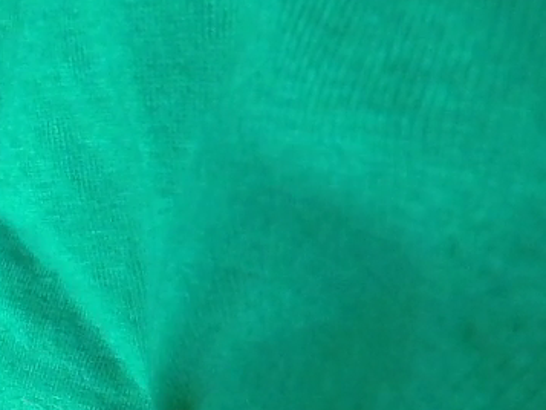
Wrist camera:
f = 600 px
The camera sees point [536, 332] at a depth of 2.0 in.
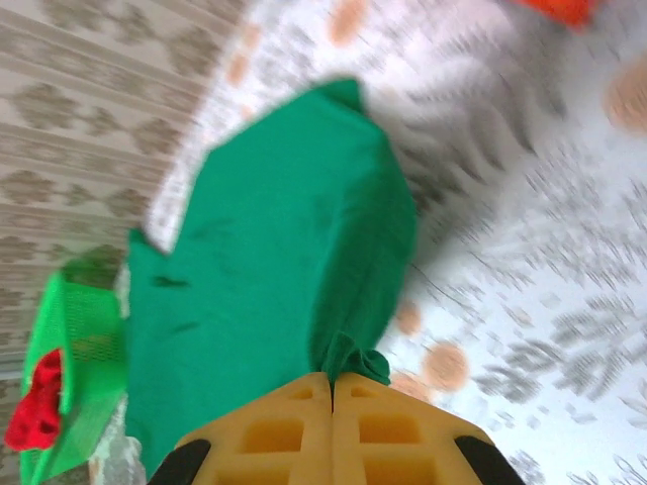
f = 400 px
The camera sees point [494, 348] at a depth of 8.6 in.
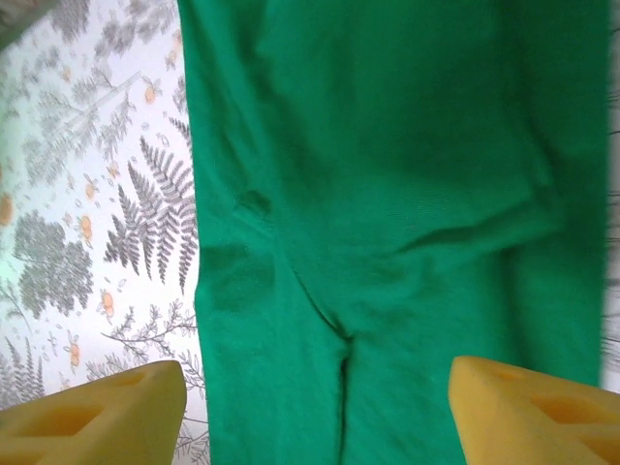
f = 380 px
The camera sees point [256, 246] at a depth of 7.1 in.
